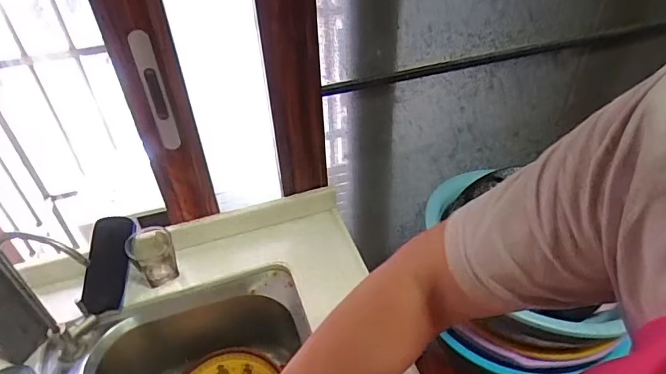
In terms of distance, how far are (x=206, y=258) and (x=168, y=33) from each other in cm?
38.2

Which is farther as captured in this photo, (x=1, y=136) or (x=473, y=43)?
(x=1, y=136)

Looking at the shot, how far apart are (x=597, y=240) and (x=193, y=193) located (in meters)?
0.736

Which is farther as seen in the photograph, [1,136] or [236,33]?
[1,136]

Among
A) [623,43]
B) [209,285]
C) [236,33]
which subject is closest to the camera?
[209,285]

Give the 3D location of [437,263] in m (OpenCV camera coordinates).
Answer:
(0.091, 0.067, 0.413)

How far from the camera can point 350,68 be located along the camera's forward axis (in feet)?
2.606

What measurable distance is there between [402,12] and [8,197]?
1281 mm

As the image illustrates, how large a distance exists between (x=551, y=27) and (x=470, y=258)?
25.06 inches

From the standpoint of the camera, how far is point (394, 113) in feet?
2.858

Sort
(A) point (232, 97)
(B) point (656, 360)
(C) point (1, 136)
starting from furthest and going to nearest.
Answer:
(C) point (1, 136) > (A) point (232, 97) > (B) point (656, 360)

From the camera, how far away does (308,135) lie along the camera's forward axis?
0.873m

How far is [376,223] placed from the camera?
41.42 inches

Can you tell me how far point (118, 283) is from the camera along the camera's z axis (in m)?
0.806

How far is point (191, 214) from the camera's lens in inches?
35.95

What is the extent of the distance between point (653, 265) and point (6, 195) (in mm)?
1591

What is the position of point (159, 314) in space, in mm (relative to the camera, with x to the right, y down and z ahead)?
(-289, 213, 781)

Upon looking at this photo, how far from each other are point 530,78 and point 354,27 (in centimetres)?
37.8

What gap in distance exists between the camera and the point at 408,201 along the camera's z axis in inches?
40.87

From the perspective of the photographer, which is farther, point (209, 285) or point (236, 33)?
point (236, 33)

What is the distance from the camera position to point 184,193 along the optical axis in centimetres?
87.9

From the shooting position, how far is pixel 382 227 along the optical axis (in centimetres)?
106.0

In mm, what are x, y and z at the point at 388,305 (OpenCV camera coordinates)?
(50, 107, 428)
